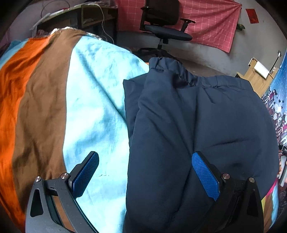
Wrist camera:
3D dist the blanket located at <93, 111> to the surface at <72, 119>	1.7 inches.
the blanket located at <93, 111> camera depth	6.6 inches.
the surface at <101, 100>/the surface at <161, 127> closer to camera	The surface at <161, 127>.
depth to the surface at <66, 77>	7.0 inches.
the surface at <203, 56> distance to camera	54.2 inches.
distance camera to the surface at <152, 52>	45.5 inches.
